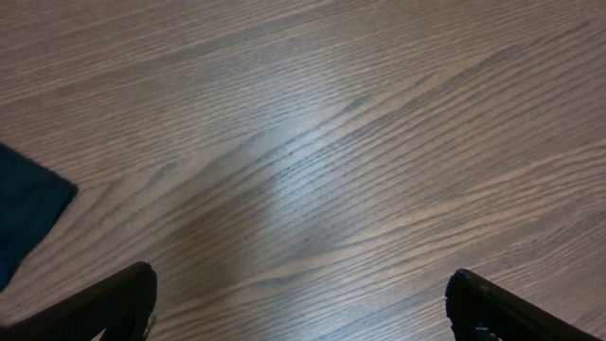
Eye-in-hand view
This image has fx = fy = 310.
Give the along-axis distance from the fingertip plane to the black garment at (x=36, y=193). 14.4 cm or so.
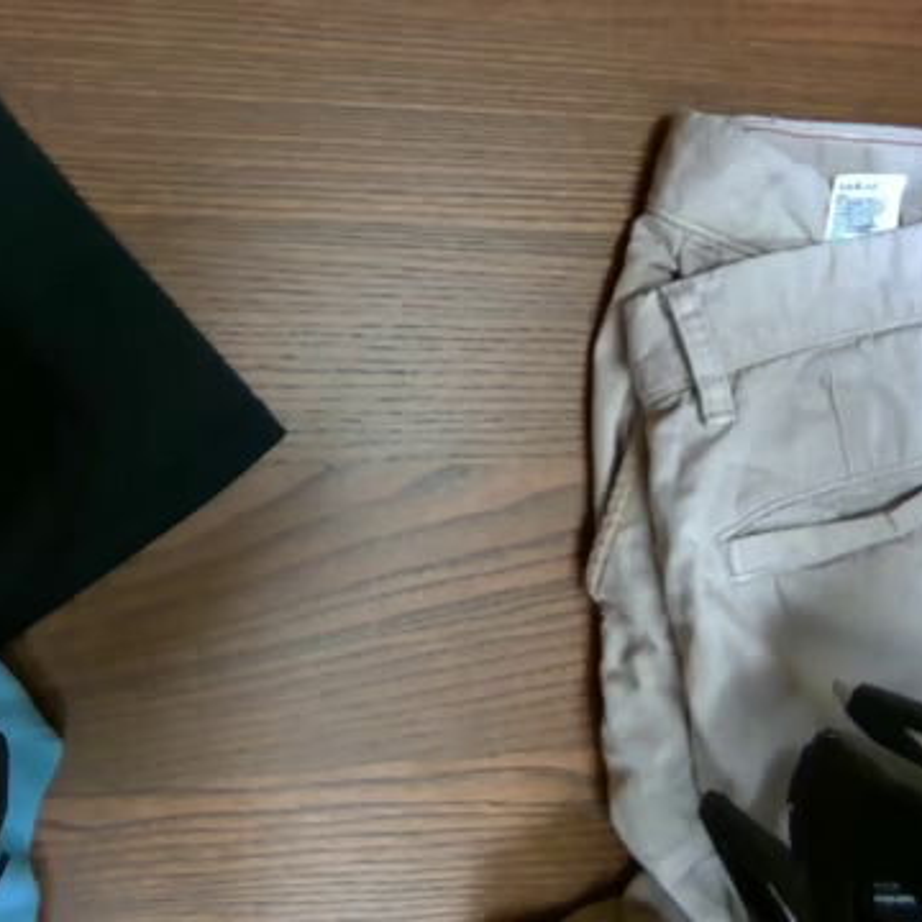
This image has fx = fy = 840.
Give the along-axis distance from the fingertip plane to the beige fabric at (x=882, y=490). 22.9 cm or so.
